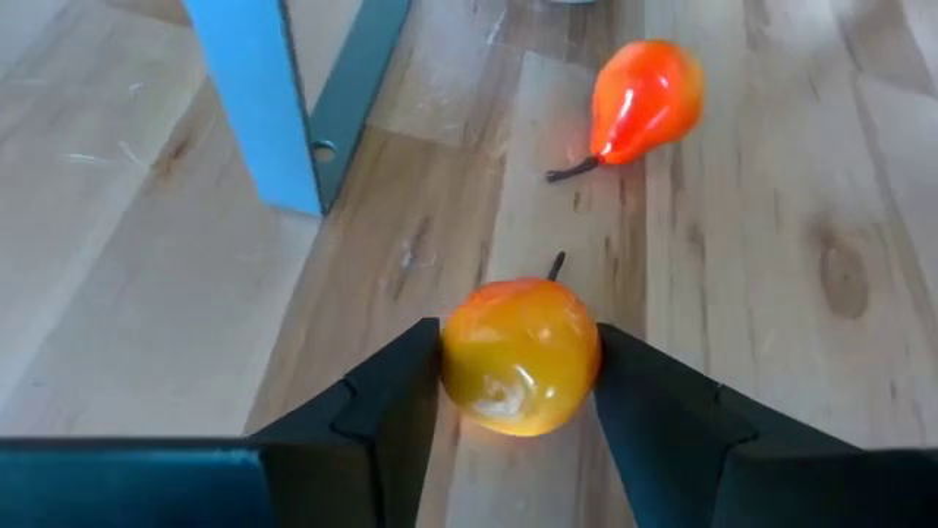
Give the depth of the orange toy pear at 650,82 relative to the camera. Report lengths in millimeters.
127
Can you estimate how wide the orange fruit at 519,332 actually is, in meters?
0.031
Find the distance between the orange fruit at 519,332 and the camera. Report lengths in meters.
0.087
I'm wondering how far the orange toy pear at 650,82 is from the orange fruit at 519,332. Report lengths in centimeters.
8.3
